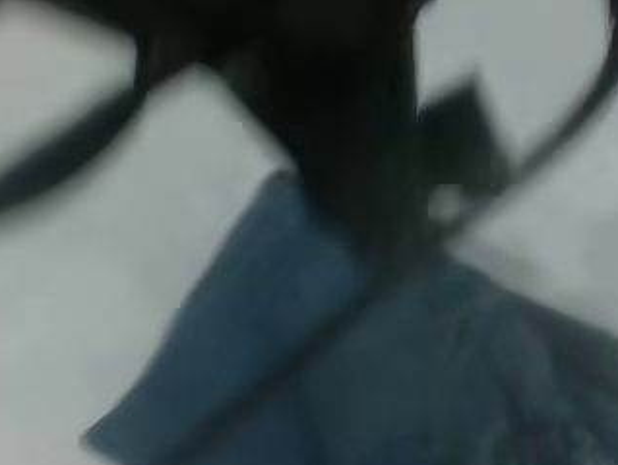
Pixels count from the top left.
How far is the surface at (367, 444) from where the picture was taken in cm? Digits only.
55.4

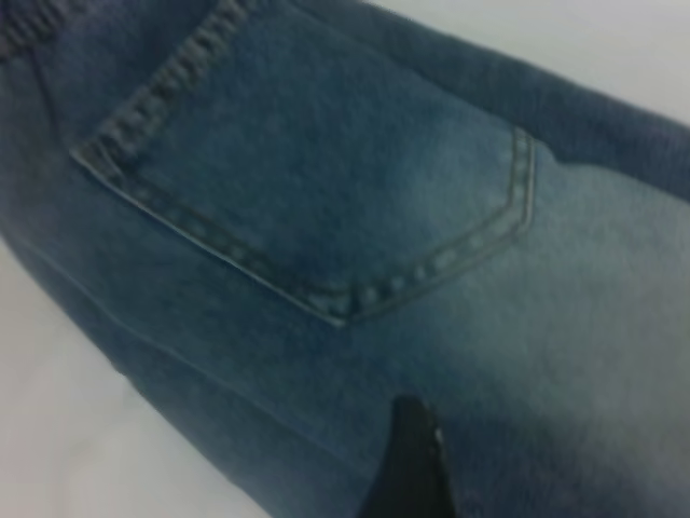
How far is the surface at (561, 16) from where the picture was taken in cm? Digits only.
26.7

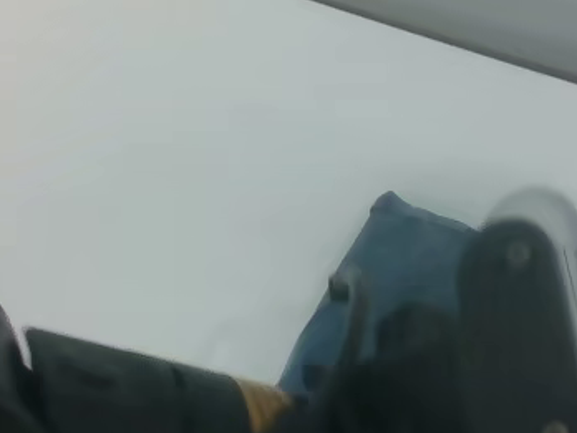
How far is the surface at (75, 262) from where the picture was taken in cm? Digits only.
60.4

